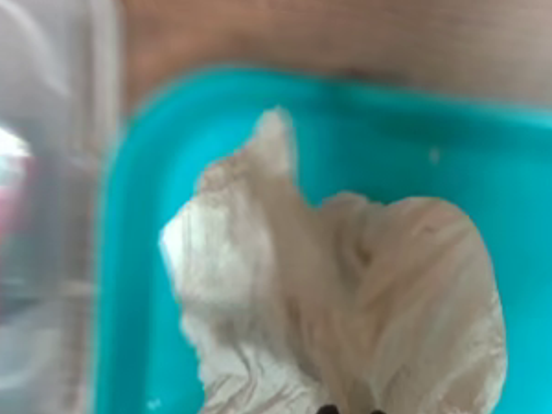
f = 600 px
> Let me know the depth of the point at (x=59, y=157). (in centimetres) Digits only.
21.1
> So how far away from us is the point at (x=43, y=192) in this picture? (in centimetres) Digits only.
21.6
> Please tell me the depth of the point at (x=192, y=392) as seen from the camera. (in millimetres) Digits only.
216
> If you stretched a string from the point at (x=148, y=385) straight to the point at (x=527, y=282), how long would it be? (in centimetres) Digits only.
13.8
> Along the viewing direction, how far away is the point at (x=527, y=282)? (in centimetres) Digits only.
17.4
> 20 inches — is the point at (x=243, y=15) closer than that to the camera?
yep
